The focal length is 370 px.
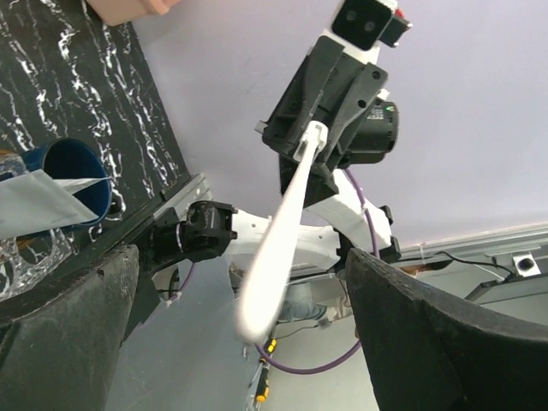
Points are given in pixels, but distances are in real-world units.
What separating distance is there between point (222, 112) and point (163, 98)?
0.435 feet

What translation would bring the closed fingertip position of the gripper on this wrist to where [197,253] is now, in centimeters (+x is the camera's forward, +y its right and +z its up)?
(42.2, -10.7, -5.7)

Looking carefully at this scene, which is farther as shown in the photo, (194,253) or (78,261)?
(194,253)

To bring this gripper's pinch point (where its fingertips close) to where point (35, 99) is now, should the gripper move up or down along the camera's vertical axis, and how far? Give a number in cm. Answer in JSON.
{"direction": "up", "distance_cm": 15.4}

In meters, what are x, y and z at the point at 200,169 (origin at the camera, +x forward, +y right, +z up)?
(0.877, -0.177, 0.085)

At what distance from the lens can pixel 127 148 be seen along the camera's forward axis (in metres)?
0.62

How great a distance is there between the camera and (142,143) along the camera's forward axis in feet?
2.19

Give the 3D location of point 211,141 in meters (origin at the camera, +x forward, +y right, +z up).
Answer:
(0.848, -0.147, 0.147)

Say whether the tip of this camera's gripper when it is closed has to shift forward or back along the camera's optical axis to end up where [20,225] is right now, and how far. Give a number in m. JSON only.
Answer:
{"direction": "forward", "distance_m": 0.070}

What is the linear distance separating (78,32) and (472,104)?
2.349ft

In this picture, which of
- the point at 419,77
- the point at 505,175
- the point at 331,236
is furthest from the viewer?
the point at 505,175

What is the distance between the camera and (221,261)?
0.89m

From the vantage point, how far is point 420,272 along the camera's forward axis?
34.75 inches

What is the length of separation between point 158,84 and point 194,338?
53.9 cm

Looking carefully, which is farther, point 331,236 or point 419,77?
point 419,77

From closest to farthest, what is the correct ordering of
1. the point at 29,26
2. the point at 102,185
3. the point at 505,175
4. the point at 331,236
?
the point at 102,185 → the point at 29,26 → the point at 331,236 → the point at 505,175

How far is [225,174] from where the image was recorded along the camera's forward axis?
87.6cm

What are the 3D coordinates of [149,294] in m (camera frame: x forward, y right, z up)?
(0.587, -0.204, -0.146)

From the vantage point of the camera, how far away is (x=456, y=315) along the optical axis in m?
0.08

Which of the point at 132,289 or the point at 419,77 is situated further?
the point at 419,77

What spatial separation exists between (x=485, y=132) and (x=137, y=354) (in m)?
0.75

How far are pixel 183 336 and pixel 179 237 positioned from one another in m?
0.20

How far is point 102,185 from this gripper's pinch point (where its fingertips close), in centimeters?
29.2

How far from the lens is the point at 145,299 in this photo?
57.5cm

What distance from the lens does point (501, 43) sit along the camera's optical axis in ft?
2.27

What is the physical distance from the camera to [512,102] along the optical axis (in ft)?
2.39

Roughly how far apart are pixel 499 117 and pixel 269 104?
450mm
